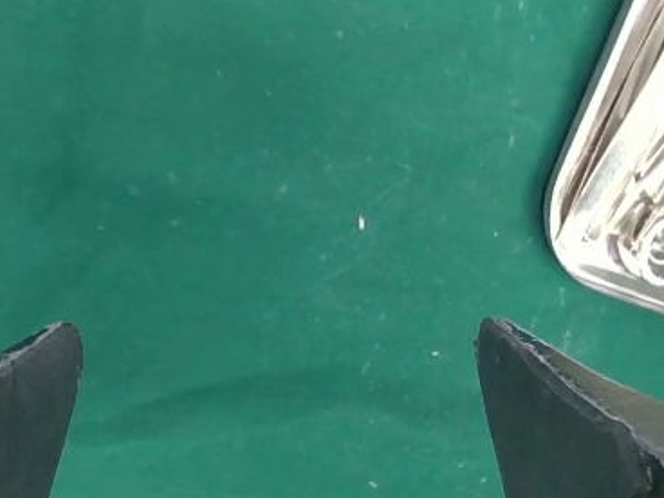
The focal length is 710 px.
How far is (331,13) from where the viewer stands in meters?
0.222

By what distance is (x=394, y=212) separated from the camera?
248mm

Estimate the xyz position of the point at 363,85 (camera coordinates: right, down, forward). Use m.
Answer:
(0.010, -0.054, 0.232)

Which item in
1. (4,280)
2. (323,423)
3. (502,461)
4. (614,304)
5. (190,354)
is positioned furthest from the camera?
(614,304)

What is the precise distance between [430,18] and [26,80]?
130mm

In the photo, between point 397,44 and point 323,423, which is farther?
point 323,423

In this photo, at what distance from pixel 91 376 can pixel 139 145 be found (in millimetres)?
79

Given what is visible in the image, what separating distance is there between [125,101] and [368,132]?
8.0 cm

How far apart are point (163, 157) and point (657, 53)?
182mm

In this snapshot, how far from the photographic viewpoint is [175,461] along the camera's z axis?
0.252 meters

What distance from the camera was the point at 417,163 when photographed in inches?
9.66

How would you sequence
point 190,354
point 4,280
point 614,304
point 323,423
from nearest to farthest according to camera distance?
1. point 4,280
2. point 190,354
3. point 323,423
4. point 614,304

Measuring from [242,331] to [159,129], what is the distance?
75mm

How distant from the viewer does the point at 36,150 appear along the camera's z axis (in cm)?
21.0

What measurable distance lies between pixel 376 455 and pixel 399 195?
0.102m

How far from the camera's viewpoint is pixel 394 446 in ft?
0.903

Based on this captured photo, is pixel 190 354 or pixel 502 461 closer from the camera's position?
pixel 502 461

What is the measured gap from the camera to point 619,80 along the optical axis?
10.03 inches

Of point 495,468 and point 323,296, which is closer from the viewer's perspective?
point 323,296

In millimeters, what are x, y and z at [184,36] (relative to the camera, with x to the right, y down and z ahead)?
(-45, -65, 212)

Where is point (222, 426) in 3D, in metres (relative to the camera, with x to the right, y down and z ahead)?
(-0.039, 0.063, 0.253)

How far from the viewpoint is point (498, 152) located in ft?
0.830

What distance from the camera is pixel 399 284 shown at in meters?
0.257
